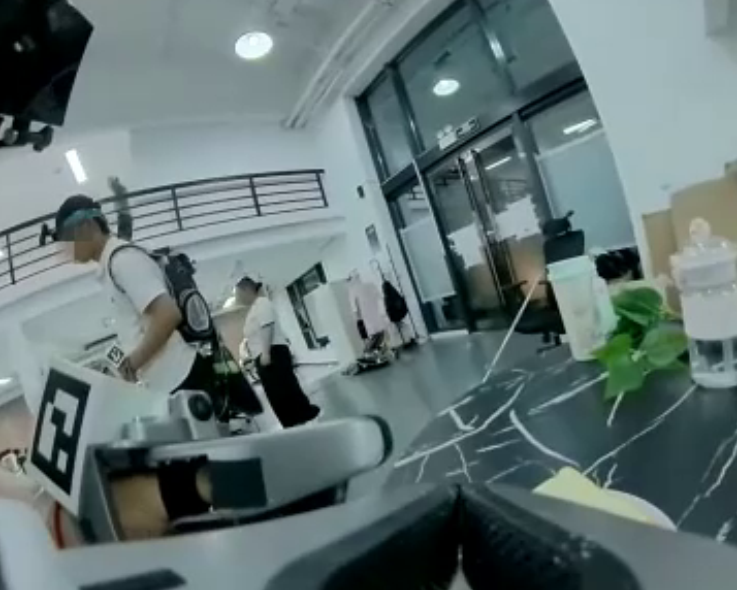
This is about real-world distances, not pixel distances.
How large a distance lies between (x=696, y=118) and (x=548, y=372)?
2930mm

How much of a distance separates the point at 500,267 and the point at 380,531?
13.057 feet

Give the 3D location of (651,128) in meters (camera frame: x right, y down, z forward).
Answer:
(2.272, -1.548, 1.832)

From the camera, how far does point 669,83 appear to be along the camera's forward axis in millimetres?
1584

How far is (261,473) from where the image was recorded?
0.119m

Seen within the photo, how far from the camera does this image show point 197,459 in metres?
0.121

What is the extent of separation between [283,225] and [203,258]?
1.341 meters

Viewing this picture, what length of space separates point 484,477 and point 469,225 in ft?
13.031

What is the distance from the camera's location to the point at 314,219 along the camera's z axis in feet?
17.821

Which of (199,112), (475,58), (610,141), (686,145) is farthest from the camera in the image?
(199,112)

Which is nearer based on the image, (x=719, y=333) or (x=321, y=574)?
(x=321, y=574)

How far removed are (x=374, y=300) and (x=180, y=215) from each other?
319.3cm

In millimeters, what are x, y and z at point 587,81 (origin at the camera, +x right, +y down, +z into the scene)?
(1880, -2114, 2197)

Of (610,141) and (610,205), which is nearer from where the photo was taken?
(610,141)

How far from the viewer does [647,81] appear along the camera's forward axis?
1738 millimetres

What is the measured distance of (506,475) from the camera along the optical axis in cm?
27.5

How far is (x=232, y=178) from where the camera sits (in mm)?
4980

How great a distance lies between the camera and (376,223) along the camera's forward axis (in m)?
4.843

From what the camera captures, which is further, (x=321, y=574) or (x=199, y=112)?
(x=199, y=112)

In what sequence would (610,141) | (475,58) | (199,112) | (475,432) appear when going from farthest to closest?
1. (199,112)
2. (475,58)
3. (610,141)
4. (475,432)

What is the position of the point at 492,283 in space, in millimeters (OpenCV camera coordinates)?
(1563, -169, 3779)

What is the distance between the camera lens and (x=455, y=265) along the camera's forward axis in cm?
419.1

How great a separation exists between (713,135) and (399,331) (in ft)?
14.598
